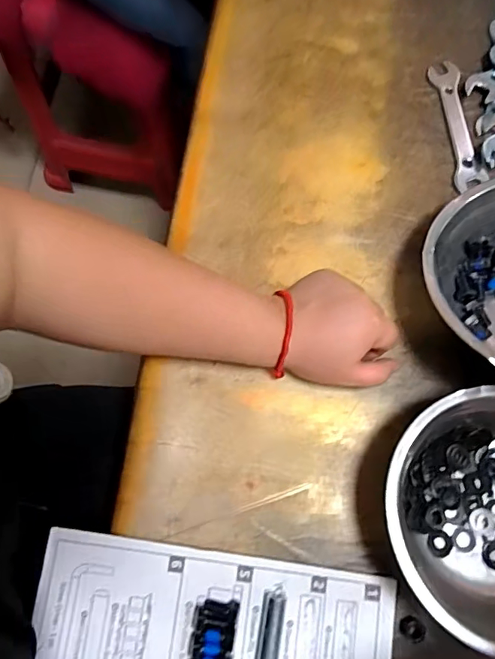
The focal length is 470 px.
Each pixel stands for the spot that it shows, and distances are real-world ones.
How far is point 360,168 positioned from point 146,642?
0.461 meters

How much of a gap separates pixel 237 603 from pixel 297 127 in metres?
0.440

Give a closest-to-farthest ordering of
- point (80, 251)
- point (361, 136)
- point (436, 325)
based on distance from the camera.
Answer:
point (80, 251), point (436, 325), point (361, 136)

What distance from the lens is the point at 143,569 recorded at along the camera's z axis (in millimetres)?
372

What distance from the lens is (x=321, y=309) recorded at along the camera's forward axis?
37.9cm

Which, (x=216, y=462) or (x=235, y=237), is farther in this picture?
(x=235, y=237)

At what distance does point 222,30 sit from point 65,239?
341mm

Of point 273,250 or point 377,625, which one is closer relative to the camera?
point 377,625

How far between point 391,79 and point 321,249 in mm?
208

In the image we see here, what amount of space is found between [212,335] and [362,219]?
19.8 centimetres

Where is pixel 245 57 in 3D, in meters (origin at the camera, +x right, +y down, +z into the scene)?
(-0.002, -0.285, 0.508)

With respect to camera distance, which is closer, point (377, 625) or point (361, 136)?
point (377, 625)

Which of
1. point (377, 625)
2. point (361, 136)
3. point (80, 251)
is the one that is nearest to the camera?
point (80, 251)

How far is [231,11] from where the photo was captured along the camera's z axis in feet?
1.718

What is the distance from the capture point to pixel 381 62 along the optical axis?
1.671 feet

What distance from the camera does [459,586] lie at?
0.368m

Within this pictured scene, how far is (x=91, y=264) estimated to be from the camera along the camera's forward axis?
1.091 ft

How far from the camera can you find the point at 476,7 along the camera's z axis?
1.748 ft

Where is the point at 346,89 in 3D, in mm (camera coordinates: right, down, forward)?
(101, -245, 497)

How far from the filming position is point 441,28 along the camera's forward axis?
1.734 feet

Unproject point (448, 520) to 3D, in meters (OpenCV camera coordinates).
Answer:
(0.166, 0.158, 0.388)

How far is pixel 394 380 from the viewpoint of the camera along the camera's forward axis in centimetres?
42.4

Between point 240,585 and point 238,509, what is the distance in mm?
58
